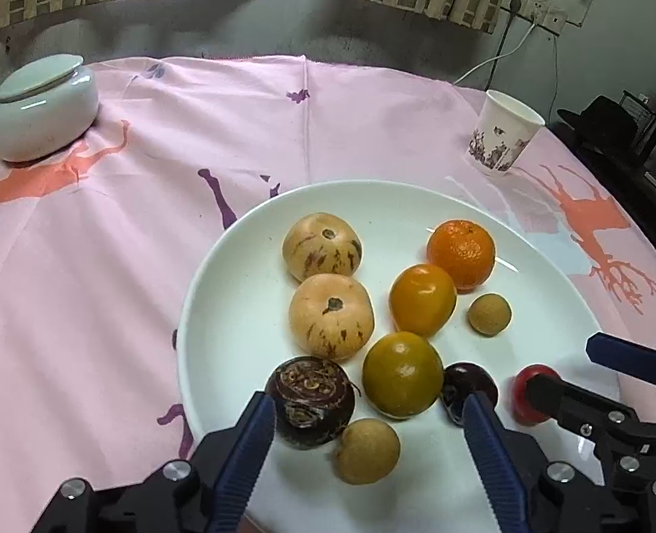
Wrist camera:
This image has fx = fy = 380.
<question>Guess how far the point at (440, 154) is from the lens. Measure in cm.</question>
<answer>Looks like 39.0 cm.</answer>
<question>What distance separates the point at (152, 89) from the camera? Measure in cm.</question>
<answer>Estimated at 39.5 cm.</answer>
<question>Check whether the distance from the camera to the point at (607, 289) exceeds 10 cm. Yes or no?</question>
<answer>Yes</answer>
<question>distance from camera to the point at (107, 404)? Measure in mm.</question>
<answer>That's 159 mm.</answer>
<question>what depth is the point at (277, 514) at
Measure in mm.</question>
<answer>The point at (277, 514) sits about 119 mm away.</answer>
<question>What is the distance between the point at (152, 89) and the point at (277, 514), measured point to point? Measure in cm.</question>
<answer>approx 46.1 cm</answer>
